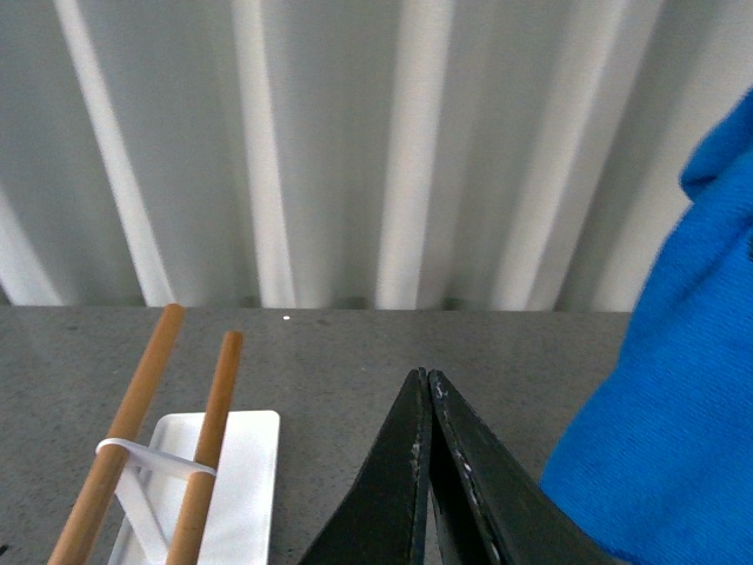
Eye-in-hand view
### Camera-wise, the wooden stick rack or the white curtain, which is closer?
The wooden stick rack

